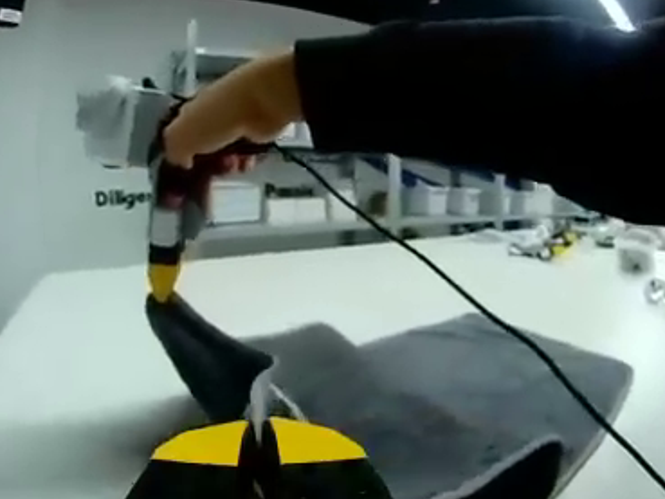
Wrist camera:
**Camera-to-pixel x=110, y=56 range, in meters? Just the number.**
2.15

**How far from the camera would you say pixel x=47, y=150 is, in meters? Just the number.**
1.98

**Camera-to-pixel x=143, y=74 range, in meters? Just the number.**
2.32

**Depth estimate for pixel x=417, y=431, please. Report lengths in meters. Just the number.**
0.32

**Say which is nearer to the lens: pixel x=442, y=490 or pixel x=22, y=220.**
pixel x=442, y=490

**Depth reading at pixel x=63, y=193, in meters? Just the number.**
2.10

**Straight-line distance, pixel x=442, y=490 to pixel x=417, y=431, in meters? Just the number.**
0.08

**Pixel x=47, y=150 to pixel x=22, y=220, how far, in meters? Just the number.**
0.51

